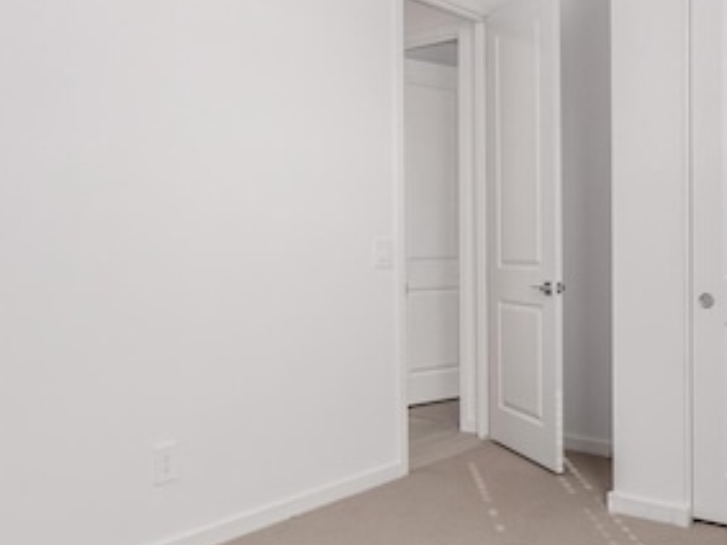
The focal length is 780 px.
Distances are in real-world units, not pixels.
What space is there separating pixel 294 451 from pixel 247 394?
0.35 metres

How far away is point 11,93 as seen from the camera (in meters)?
2.42

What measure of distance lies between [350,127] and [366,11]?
1.76 feet

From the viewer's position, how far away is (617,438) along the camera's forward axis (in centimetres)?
304

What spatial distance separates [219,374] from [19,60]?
4.02 feet

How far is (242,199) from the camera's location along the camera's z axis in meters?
3.03

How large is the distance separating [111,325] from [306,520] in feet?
3.63

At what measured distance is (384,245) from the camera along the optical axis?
3592 millimetres

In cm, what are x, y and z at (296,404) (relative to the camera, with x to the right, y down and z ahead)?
(-25, 53, 324)

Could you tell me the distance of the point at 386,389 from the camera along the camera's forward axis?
362 cm

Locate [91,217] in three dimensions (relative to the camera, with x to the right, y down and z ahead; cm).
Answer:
(-83, -18, 260)

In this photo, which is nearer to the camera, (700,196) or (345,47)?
(700,196)

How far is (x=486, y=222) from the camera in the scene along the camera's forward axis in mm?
4199

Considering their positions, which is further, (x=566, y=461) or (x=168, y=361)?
(x=566, y=461)

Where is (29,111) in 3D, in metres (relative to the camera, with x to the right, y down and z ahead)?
(-0.96, -0.48, 2.45)

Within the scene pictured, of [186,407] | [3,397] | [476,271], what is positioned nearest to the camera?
[3,397]

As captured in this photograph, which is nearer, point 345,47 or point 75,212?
point 75,212

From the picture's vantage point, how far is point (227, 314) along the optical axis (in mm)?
2994

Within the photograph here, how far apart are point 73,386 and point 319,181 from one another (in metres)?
1.25

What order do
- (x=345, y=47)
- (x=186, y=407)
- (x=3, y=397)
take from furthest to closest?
(x=345, y=47) > (x=186, y=407) > (x=3, y=397)

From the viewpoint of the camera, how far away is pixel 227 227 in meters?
2.98

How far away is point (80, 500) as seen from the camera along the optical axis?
2.60 meters

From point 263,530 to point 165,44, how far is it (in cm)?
180
